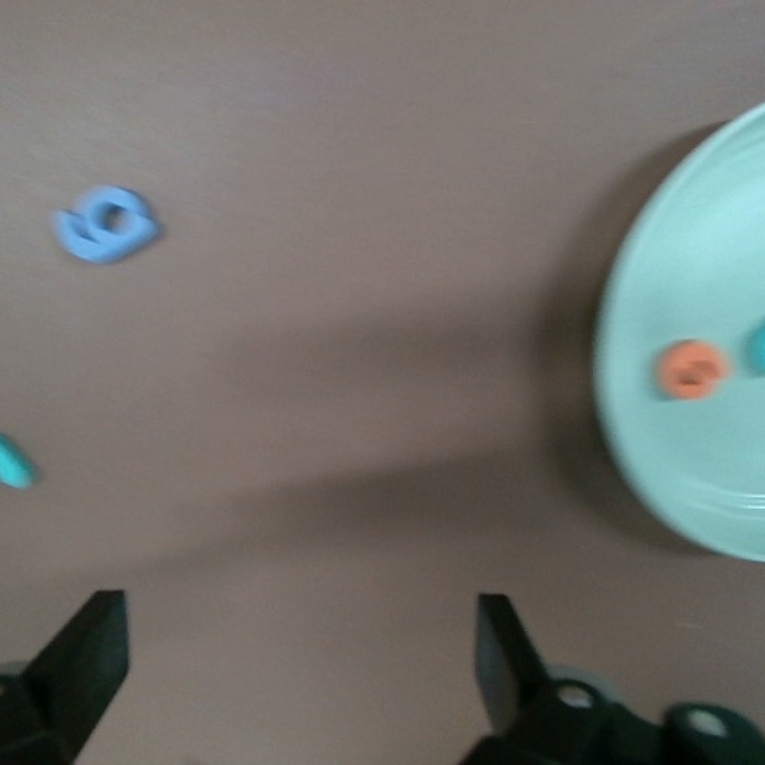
Vertically, in the tool's frame, how far is it from the tool tip's line to the round pale mint-green plate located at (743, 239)?
10.9 cm up in the wrist view.
Please say if the round pale mint-green plate is on the left or right of the tool.
Hmm, right.
